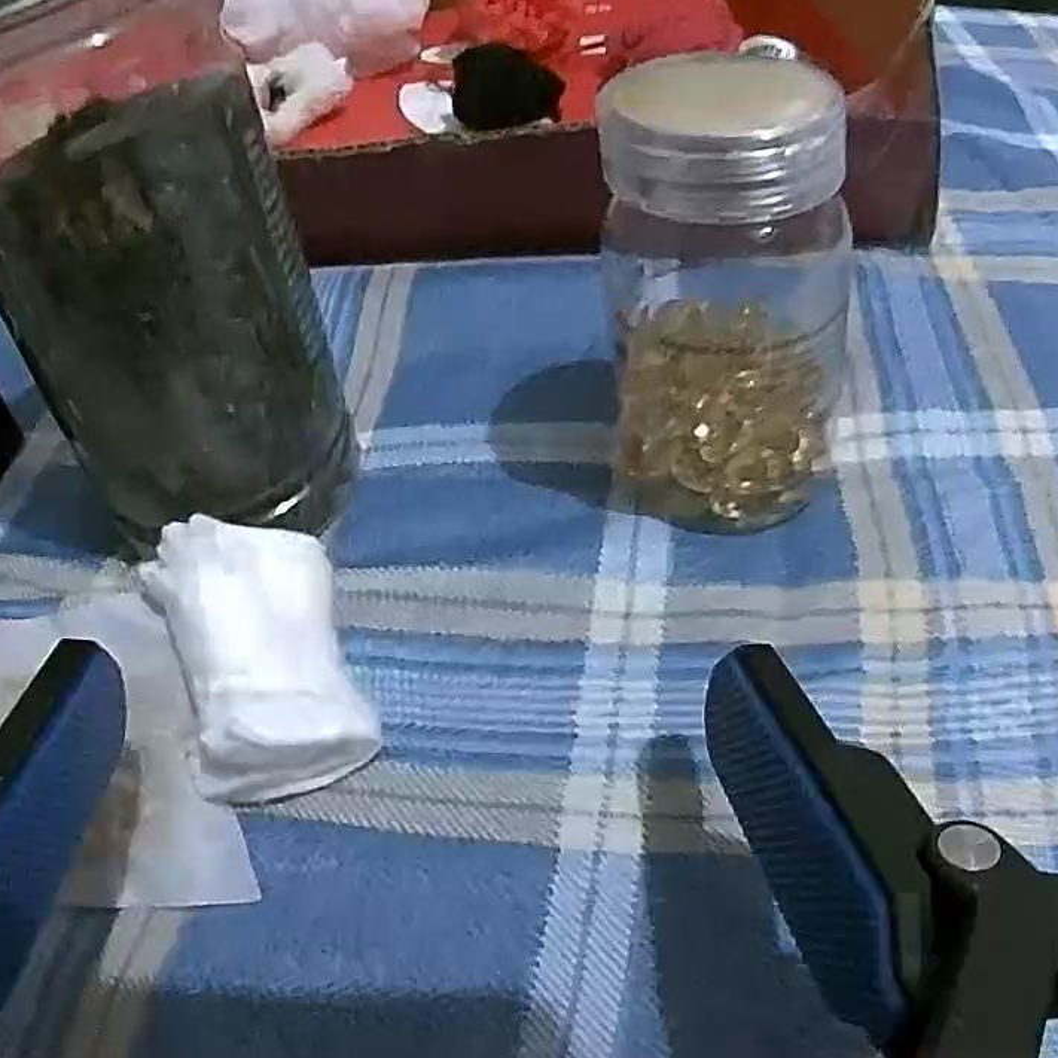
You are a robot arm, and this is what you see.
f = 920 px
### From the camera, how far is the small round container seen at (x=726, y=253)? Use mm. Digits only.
131

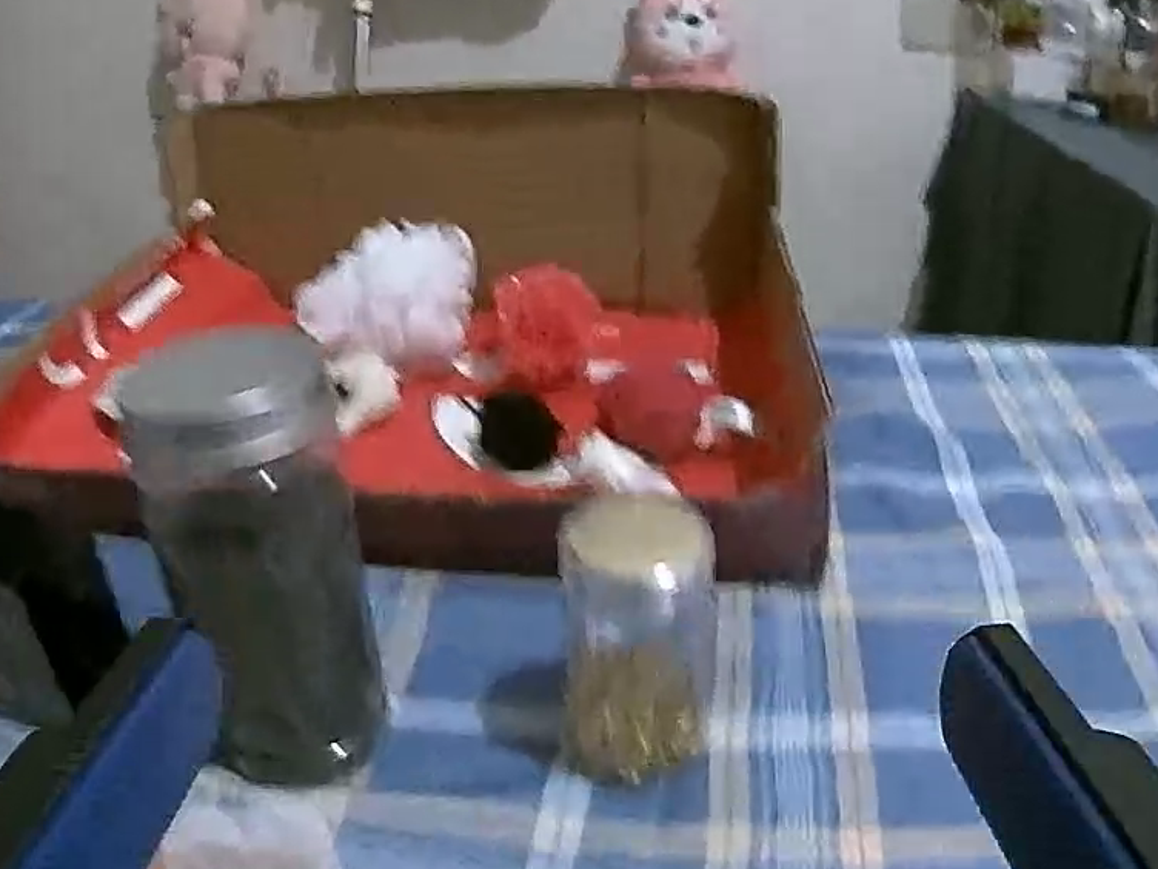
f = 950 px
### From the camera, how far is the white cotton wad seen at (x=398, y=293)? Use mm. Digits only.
470

